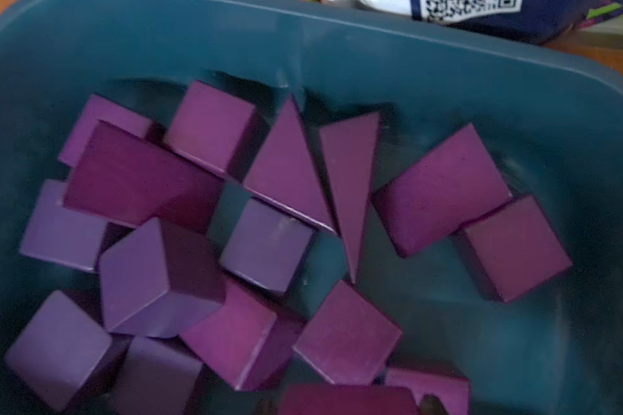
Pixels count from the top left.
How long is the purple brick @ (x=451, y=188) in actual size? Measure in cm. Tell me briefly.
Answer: Roughly 4.9 centimetres at its longest.
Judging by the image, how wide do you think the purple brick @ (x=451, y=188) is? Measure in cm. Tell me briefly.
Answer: My estimate is 2.9 centimetres.
